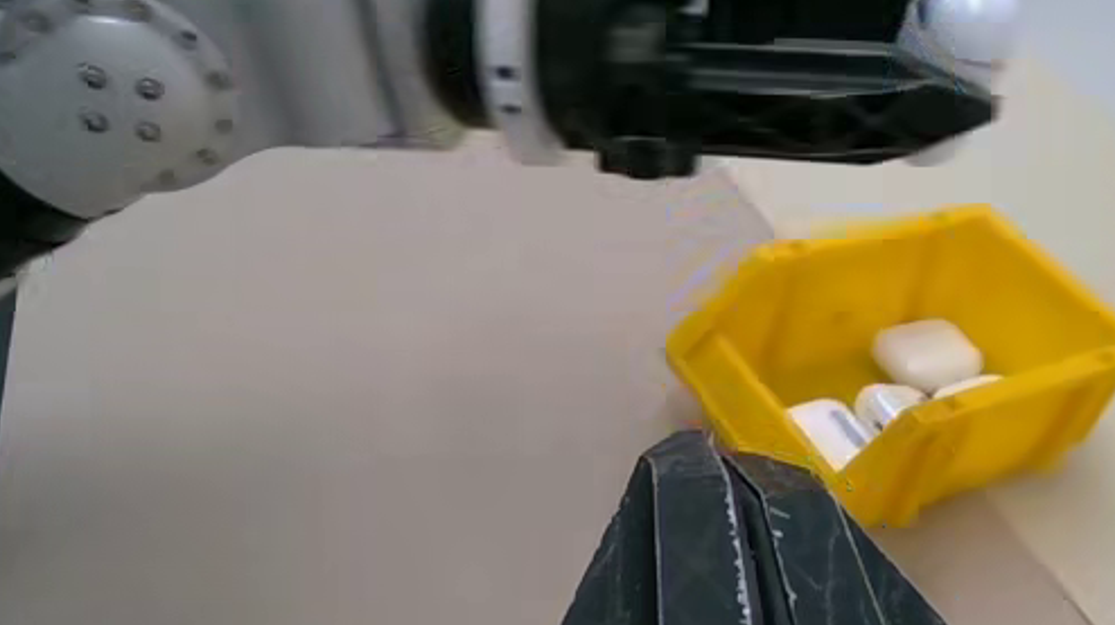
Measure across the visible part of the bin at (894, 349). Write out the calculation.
Real size ≈ 14.4 cm
Opposite edges: (777, 243), (1024, 468)
Apparent size = sqrt((1024 - 777)^2 + (468 - 243)^2) = 334 px
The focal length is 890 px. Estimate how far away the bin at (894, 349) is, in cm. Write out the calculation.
Depth = focal length * real size / apparent size = 890 * 14.4 / 334 = 38.4 cm
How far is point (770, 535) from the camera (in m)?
0.071
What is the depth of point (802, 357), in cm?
41.8
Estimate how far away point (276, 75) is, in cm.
22.5
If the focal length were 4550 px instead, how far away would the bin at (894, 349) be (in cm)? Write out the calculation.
Depth = focal length * real size / apparent size = 4550 * 14.4 / 334 = 196.2 cm
